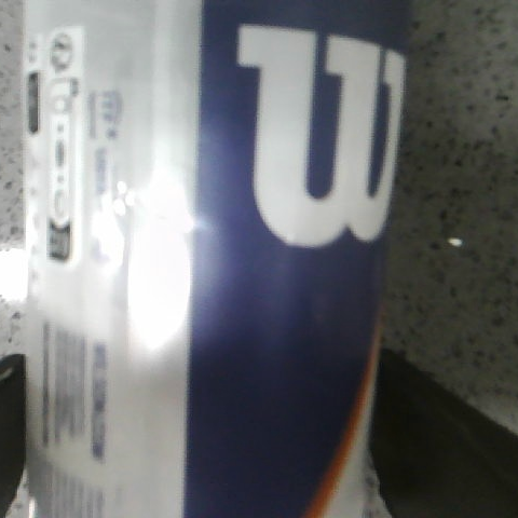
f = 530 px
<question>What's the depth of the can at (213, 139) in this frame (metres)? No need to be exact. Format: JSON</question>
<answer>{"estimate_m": 0.07}</answer>
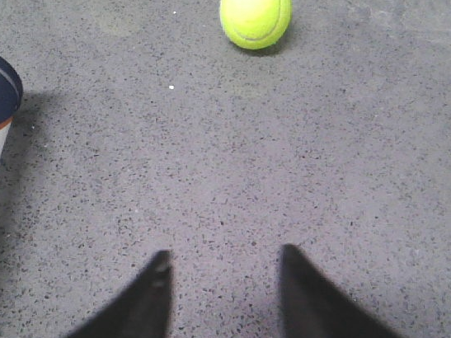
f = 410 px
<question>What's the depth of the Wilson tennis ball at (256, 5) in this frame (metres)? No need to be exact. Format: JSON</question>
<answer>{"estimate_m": 0.36}</answer>
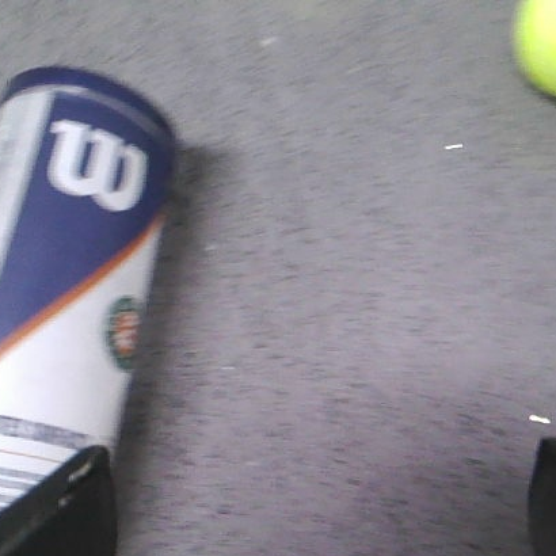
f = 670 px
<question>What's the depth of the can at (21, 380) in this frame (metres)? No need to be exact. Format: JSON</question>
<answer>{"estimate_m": 0.23}</answer>
